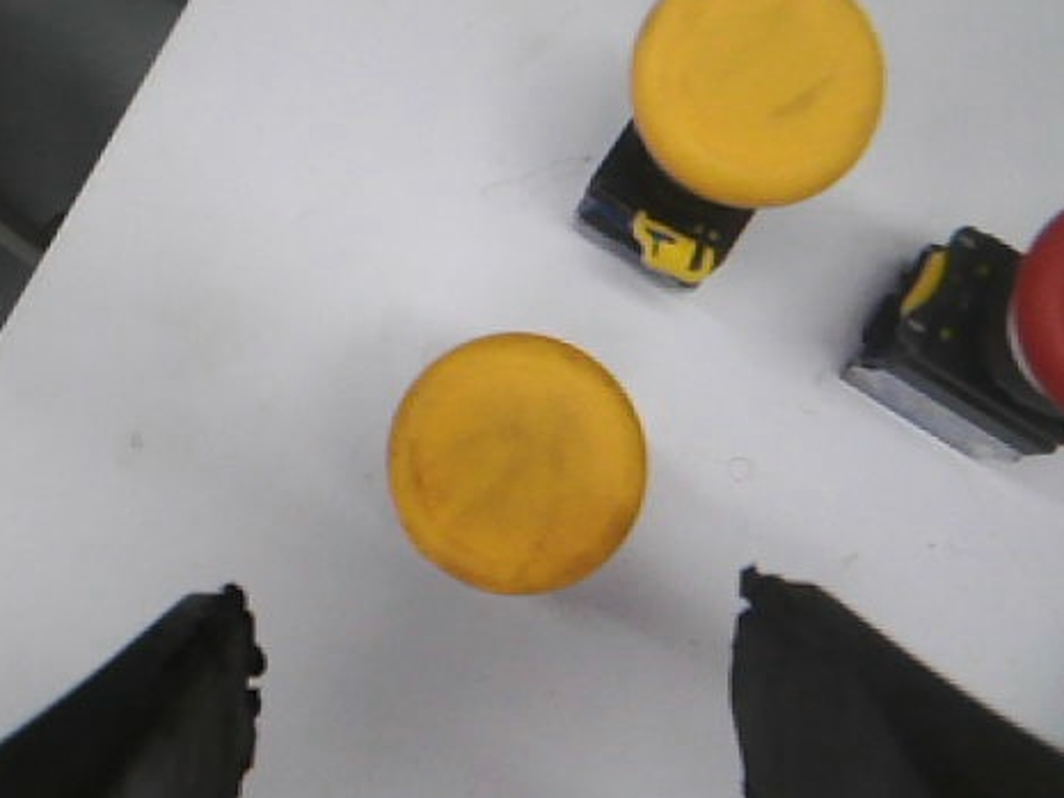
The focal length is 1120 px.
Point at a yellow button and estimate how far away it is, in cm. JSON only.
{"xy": [515, 435], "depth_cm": 16.3}
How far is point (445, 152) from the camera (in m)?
0.24
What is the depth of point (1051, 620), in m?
0.24
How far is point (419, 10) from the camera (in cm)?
24.4
